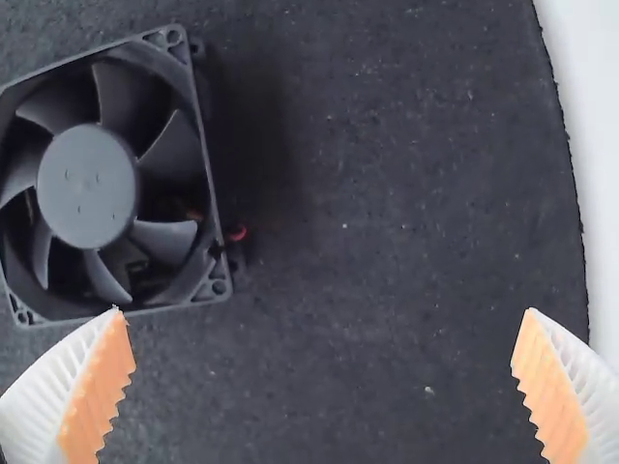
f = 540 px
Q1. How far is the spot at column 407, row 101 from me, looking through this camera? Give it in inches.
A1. Approximately 7.5 inches

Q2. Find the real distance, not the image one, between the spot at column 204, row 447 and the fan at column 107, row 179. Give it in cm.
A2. Approximately 12.9 centimetres

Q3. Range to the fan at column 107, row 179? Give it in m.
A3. Approximately 0.166 metres

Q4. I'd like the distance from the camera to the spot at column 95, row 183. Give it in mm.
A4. Approximately 166 millimetres

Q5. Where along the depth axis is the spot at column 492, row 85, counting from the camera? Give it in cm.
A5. Approximately 18.9 centimetres

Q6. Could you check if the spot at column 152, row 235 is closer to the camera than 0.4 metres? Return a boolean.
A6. True

